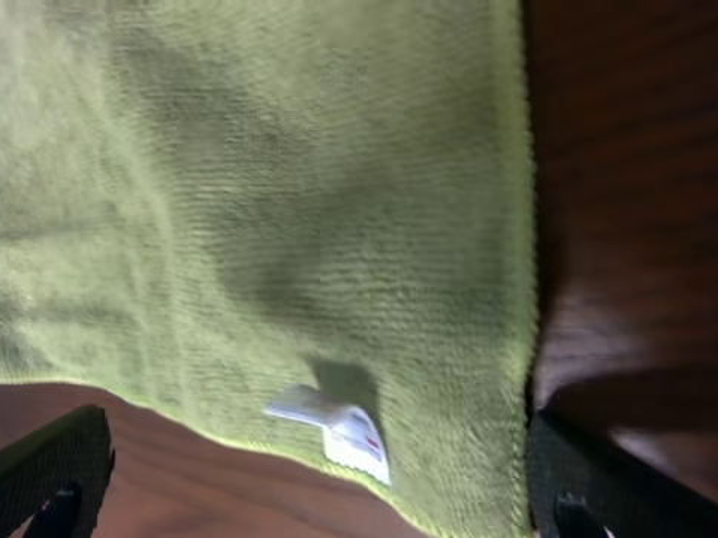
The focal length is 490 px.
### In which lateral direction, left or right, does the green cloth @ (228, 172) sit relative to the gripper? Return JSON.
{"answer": "left"}

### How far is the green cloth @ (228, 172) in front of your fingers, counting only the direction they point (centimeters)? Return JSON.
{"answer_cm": 5.8}

